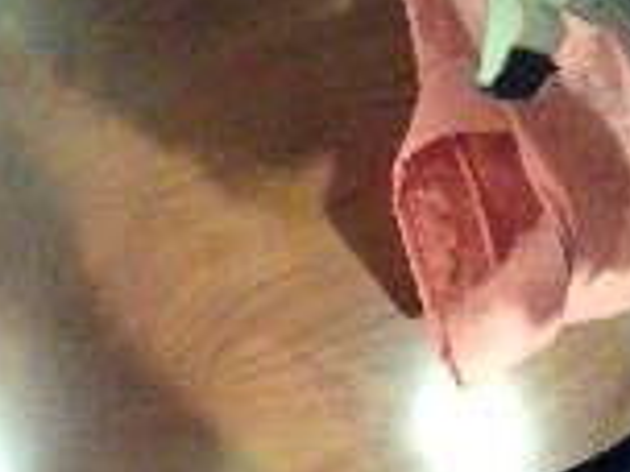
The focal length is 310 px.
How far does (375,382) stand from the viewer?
143 millimetres

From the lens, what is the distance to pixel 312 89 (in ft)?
0.468

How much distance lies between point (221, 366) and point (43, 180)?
15.5 centimetres

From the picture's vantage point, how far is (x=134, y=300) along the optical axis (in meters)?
0.143

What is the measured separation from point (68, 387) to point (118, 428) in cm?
4.8

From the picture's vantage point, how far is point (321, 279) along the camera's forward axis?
0.143 m

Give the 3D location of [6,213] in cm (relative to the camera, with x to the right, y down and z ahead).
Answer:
(-19.5, -3.3, 14.3)

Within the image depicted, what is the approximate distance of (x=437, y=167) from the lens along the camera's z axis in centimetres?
13.4

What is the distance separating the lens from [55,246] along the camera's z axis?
0.143 m

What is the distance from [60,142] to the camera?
0.143 metres

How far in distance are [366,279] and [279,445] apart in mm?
100

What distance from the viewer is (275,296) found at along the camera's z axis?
5.62 inches

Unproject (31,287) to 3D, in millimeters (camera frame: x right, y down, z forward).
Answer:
(-179, 21, 144)

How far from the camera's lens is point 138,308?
0.143 m

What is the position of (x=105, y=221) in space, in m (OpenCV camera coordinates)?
(-0.108, -0.014, 0.143)

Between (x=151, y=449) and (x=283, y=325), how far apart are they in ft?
0.410

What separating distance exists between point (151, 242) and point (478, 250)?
5.93 inches

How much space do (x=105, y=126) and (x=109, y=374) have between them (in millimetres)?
147
